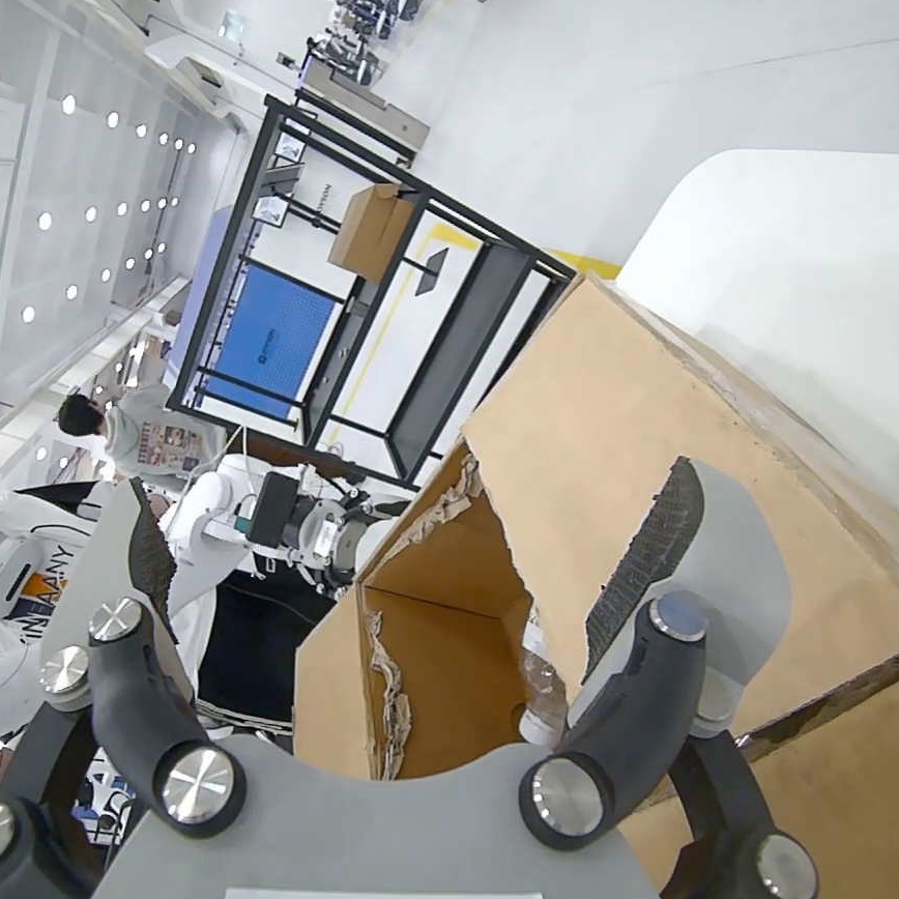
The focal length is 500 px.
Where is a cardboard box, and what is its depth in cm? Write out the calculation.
Location: (376, 218)
Edges: (352, 272), (391, 185)
Size in the image = √((391 - 352)² + (272 - 185)²) = 95 px
Real size ≈ 22.9 cm
Distance from the camera = focal length · real size / size in the image = 500 · 22.9 / 95 = 120.5 cm
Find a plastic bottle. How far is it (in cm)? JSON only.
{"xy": [542, 723], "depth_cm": 35.1}
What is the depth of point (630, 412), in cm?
21.5
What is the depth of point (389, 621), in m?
0.405
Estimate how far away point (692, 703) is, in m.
0.065
